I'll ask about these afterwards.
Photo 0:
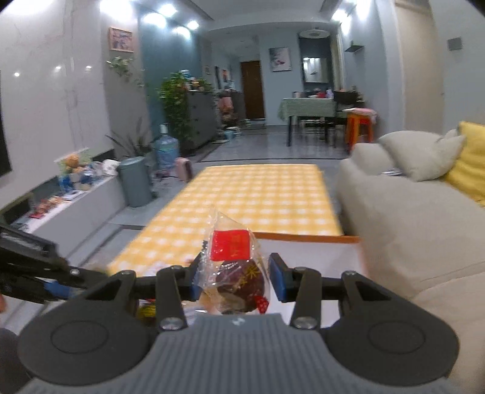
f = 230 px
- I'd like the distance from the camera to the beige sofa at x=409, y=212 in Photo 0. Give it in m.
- 0.60 meters
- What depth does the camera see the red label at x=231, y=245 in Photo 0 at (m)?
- 0.12 meters
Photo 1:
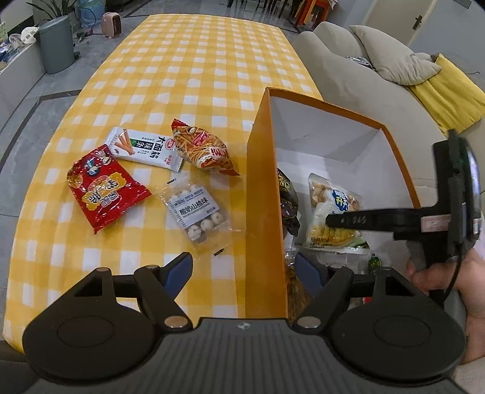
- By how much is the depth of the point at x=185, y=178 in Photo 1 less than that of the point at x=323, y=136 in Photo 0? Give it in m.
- 3.37 meters
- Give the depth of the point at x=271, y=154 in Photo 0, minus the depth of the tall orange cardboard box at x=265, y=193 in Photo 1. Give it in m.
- 2.79 meters
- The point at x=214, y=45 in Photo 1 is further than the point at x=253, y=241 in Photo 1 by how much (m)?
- 0.30 meters
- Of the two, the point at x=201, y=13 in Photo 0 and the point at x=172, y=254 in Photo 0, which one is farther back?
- the point at x=201, y=13 in Photo 0
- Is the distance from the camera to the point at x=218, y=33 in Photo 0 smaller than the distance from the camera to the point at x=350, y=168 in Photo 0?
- no
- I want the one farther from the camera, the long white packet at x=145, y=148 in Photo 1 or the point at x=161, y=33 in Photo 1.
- the point at x=161, y=33 in Photo 1
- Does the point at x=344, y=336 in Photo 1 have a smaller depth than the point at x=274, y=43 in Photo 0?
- yes
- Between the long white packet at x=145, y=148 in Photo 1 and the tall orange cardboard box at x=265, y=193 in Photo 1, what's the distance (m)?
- 0.20 meters
